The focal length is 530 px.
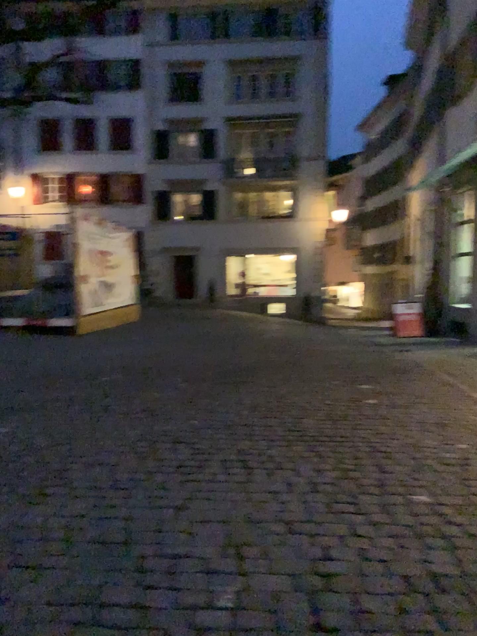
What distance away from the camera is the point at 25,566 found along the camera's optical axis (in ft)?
7.65

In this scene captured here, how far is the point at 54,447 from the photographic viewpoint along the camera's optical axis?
3.87 meters

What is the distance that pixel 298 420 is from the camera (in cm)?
478

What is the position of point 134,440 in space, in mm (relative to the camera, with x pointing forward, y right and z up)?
(4121, -808, -1006)

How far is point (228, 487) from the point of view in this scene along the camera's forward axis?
3.25 metres

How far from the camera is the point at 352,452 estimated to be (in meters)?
3.91

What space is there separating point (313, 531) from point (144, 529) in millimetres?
862

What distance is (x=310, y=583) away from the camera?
7.34ft

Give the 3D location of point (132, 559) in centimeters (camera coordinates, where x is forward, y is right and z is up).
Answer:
(241, -48, -113)

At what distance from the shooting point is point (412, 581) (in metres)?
2.27

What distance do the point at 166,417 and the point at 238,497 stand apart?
1795 mm

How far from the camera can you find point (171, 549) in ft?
8.22

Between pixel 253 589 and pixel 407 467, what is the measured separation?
1796mm

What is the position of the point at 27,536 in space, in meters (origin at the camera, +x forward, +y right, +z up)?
(2.58, -1.03, -1.11)

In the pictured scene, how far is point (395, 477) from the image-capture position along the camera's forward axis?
344 cm
